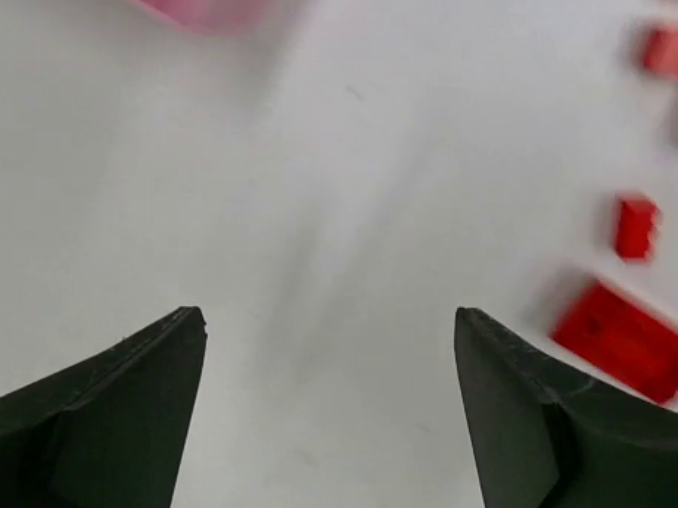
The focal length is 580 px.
Which one is more in the foreground, the surface at x=204, y=205 or the surface at x=457, y=39? The surface at x=457, y=39.
Depth reading at the surface at x=263, y=379? Report lengths in metres. 0.284m.
Is the surface at x=139, y=398 nearer to the point the photo was taken from than the surface at x=429, y=360? Yes.
Roughly how far is the surface at x=139, y=398 from the surface at x=655, y=438 in the actual scene? Report lengths in metres. 0.084m.
Could you work out the distance between the surface at x=263, y=379 and the surface at x=457, y=39? Report lengths in metres. 0.178m.
What depth does the camera see the surface at x=413, y=393 at? Report lengths in metres. 0.278m.
